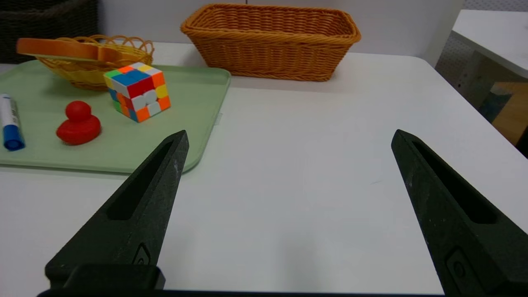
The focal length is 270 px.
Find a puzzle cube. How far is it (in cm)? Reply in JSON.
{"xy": [136, 81], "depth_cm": 33.4}
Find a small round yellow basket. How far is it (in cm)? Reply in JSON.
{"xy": [83, 72], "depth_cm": 39.3}
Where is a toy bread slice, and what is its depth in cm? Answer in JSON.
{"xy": [52, 48], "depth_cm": 32.8}
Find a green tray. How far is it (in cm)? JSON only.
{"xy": [43, 93], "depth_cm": 41.2}
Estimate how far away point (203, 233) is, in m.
0.24
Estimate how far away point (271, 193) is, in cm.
27.4
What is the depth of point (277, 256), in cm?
22.2
